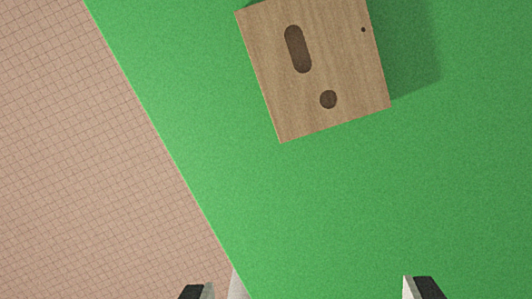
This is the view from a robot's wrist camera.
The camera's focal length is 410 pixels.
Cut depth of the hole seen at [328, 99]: 0.012 meters
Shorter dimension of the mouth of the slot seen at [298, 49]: 0.019 meters
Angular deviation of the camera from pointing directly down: 15°
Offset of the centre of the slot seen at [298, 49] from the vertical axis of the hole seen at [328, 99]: 0.056 meters
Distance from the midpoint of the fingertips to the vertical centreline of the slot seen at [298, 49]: 0.062 meters
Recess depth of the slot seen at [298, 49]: 0.015 meters
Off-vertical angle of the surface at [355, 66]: 90°
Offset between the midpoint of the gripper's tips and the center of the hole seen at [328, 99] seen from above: 0.044 meters
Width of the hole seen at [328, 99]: 0.019 meters
